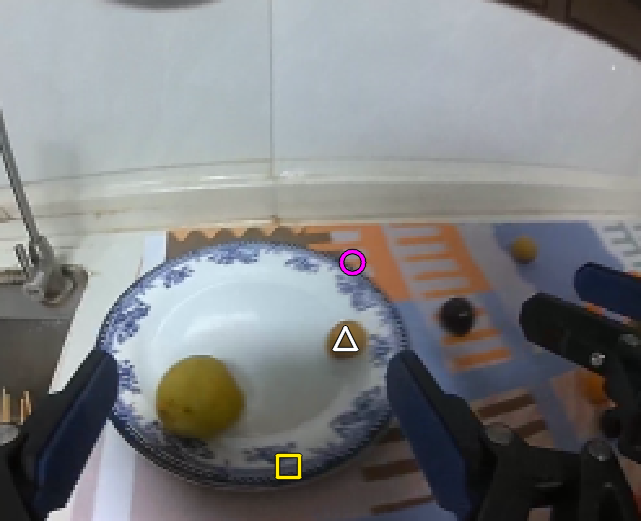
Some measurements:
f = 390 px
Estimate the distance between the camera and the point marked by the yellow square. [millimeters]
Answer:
193 mm.
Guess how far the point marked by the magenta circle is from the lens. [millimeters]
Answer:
359 mm.
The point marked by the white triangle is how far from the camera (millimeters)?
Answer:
261 mm.
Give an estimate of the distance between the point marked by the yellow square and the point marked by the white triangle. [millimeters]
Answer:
96 mm.
